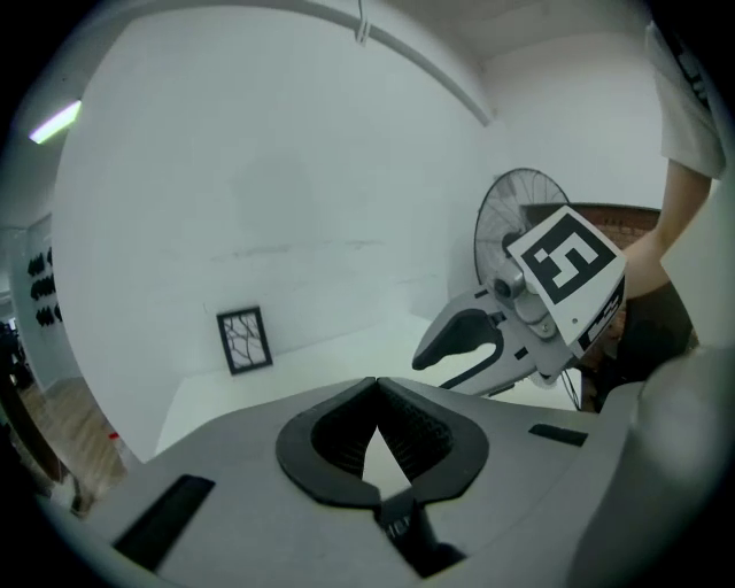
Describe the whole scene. A gray gripper with black-edged jaws fills the bottom of a fisheye view, above a white surface next to a plain white wall. A second, similar gripper with a black-and-white square marker is on the right, with a person's arm and a fan behind it. A small framed item leans near the wall, and part of a room with a wooden-looking floor shows on the left.
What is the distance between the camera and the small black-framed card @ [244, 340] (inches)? 14.4 inches
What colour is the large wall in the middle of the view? White
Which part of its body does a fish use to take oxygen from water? A fish uses its gills to take oxygen from water.
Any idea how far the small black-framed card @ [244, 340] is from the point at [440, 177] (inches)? 39.8 inches
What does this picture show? It shows a fisheye view of two gray grippers over a white surface, with a small black-framed item by the wall and a person's arm at the right.
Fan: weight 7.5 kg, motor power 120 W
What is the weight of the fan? 7.5 kg
